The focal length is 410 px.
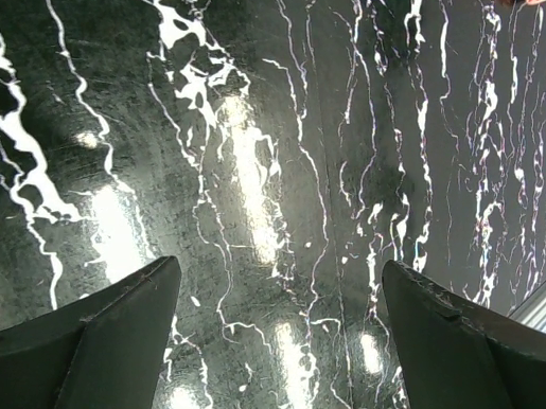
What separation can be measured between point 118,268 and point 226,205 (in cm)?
7.9

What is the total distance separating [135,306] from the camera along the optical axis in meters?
0.10

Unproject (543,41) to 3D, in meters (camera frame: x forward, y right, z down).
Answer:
(0.494, 0.331, -0.199)

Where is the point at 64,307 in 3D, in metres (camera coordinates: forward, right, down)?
(0.093, -0.047, 0.023)

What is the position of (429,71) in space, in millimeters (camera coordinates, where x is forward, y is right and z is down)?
(378, 145, -123)

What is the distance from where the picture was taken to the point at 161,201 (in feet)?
0.83

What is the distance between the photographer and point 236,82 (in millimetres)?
267

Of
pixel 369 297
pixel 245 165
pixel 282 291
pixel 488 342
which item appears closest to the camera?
pixel 488 342

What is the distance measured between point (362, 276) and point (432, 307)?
29.4 cm

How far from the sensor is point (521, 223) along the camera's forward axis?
0.57 metres

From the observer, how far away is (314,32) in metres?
0.29

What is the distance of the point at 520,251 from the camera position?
59.0 cm

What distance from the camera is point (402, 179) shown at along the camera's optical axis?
1.274 feet

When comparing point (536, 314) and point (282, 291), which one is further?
point (536, 314)

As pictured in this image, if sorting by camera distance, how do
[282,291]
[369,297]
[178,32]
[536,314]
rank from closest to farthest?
[178,32]
[282,291]
[369,297]
[536,314]

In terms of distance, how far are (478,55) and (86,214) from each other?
0.40m

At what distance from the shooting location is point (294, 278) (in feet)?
1.09

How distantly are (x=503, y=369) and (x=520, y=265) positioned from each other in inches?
24.92

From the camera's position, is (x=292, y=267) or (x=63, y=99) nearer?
(x=63, y=99)

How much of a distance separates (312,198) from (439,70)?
185 millimetres

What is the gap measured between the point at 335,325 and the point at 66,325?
324mm

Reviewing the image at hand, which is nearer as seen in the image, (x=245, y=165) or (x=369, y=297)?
(x=245, y=165)

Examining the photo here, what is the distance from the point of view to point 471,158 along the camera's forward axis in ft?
1.49
